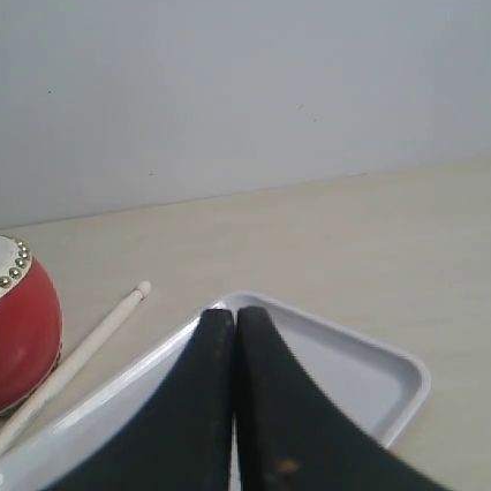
10 centimetres forward along the gripper axis — would that still leave it short of the white tray located at (x=370, y=370)?
yep
Shift the hand to face the white tray located at (x=370, y=370): how much over and up or down? No need to be exact. Write numbers in words.
right by ten centimetres / down by eighteen centimetres
